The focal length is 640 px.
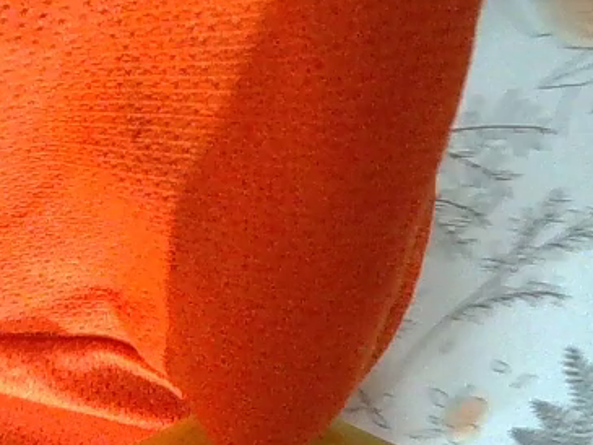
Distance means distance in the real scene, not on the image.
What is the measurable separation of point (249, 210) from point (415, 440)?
0.12 meters

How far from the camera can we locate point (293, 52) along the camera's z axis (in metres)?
0.09

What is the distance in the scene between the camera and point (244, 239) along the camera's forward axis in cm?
9.5

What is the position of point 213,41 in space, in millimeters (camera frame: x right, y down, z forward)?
(-13, -29, 99)

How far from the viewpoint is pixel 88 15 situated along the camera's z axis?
3.93 inches

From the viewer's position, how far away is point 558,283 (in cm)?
17.5

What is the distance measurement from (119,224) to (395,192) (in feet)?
0.17

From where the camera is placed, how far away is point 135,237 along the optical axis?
11.3 cm

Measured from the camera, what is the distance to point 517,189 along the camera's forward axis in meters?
0.15

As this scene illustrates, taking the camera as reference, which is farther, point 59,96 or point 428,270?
point 428,270

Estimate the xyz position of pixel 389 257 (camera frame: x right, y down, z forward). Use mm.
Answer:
(13, 5, 90)

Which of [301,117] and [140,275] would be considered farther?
[140,275]

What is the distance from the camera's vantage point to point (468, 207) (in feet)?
0.50

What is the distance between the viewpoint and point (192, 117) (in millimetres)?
102

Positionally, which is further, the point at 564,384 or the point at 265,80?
the point at 564,384

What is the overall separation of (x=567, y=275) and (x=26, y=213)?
13.7 cm

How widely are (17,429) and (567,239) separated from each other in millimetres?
140

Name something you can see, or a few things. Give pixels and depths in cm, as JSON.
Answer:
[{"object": "t-shirt", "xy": [46, 54], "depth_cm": 10.1}]
